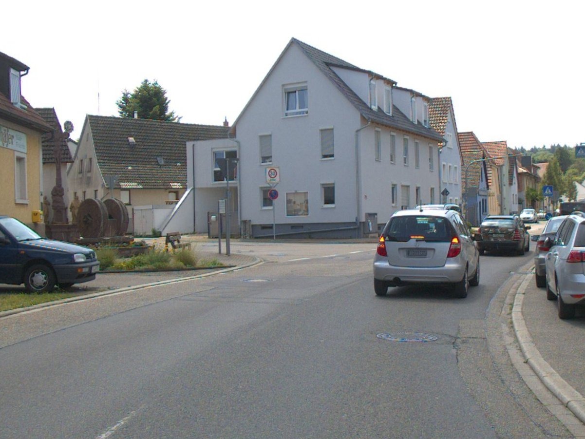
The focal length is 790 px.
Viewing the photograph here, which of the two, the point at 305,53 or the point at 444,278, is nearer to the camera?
the point at 444,278

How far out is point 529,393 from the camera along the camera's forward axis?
698 centimetres

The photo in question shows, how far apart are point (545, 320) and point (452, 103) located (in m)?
53.8

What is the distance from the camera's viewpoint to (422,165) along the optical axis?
5495 cm

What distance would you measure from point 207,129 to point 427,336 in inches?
2535

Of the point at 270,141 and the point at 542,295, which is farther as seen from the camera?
the point at 270,141

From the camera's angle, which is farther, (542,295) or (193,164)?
(193,164)

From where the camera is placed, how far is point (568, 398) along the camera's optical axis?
660cm

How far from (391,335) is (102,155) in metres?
58.0

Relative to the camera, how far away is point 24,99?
107 feet

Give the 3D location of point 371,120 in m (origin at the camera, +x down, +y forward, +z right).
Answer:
(-5.35, 44.31, 4.50)

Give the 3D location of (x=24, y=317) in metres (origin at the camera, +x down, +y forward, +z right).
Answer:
(1.36, 11.54, -3.88)

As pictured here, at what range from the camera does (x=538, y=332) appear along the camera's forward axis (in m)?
10.2

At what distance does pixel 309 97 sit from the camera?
46279 mm

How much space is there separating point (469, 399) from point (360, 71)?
135 feet

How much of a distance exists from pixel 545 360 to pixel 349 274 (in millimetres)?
11363

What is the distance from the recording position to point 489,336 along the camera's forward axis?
10.1 metres

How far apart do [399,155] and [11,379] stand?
145ft

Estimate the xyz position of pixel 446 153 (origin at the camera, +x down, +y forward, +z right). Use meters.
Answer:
(-5.04, 62.18, 12.30)

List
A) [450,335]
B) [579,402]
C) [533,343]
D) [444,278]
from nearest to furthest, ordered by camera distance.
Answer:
[579,402]
[533,343]
[450,335]
[444,278]

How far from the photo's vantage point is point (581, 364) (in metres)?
7.90

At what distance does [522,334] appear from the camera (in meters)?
10.0

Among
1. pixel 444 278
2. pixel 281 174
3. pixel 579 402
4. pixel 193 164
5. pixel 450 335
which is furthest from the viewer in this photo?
pixel 193 164
